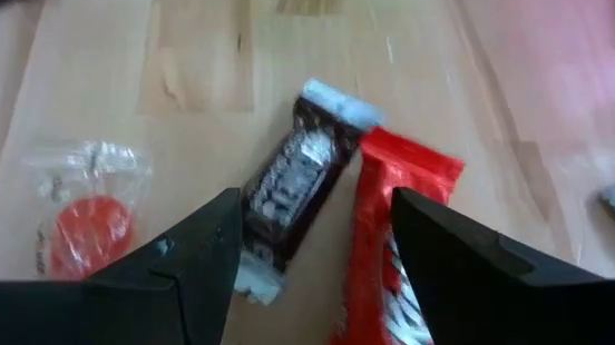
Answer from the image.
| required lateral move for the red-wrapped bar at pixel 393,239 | Right. |
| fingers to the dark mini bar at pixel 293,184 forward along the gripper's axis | 1 cm. |
